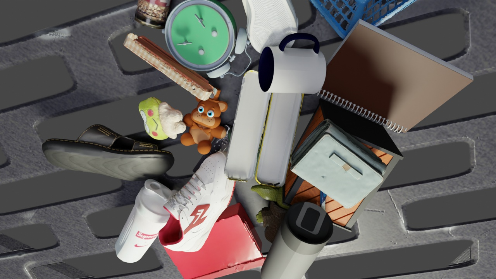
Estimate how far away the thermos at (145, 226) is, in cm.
82.2
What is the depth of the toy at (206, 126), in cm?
71.2
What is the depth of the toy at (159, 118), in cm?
71.7
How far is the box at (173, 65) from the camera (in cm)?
65.4
